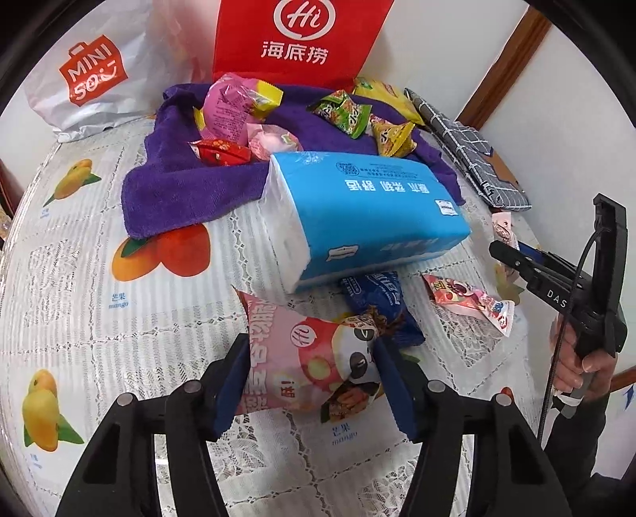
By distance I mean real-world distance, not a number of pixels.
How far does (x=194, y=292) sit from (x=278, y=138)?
0.14 m

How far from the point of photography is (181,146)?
170 millimetres

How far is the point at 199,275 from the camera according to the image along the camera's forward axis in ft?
0.52

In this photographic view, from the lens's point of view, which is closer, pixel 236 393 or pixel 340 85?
pixel 236 393

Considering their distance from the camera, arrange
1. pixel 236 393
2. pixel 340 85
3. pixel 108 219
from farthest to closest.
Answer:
pixel 340 85
pixel 108 219
pixel 236 393

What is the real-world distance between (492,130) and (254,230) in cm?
74.3

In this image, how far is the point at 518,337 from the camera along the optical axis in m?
0.21

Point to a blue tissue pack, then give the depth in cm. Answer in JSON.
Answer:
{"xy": [358, 207], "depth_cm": 14.0}

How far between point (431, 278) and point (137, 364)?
0.24m

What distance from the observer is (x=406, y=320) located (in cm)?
16.6

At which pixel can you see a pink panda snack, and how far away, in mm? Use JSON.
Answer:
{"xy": [314, 358], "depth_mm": 96}

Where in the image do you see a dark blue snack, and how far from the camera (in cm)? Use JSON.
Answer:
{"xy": [378, 306], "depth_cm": 16.4}

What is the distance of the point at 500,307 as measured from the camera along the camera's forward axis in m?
0.19

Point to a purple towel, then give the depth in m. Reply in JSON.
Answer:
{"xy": [187, 191], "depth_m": 0.153}

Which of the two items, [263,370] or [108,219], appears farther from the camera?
[108,219]

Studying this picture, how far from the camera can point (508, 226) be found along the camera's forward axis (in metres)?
0.20

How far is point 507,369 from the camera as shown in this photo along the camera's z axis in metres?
0.18

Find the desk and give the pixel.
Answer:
[92, 318]

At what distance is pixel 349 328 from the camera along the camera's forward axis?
108 mm

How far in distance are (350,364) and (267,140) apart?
181mm

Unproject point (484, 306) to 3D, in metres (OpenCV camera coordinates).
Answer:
(0.164, 0.028, 0.192)

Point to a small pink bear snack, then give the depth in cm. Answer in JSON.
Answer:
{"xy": [469, 302], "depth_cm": 19.0}

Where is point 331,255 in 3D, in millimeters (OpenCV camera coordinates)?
(10, -11, 131)
